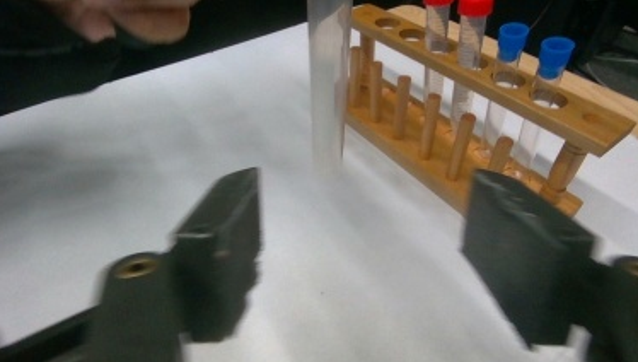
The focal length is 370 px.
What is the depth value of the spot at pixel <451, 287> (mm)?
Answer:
Measured from the camera, the spot at pixel <451, 287> is 237 mm away.
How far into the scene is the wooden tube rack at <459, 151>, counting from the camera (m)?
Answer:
The z-distance from the camera to the wooden tube rack at <459, 151> is 0.260 m.
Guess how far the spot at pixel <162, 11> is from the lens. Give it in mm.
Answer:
The depth of the spot at pixel <162, 11> is 184 mm.
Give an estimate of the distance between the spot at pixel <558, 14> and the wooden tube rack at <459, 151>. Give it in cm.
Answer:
Straight-line distance, the spot at pixel <558, 14> to the wooden tube rack at <459, 151>: 139.1 cm.
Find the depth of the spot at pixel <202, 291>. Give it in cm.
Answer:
In camera coordinates, the spot at pixel <202, 291> has a depth of 7.2 cm.
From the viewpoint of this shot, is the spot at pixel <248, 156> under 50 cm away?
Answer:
Yes.
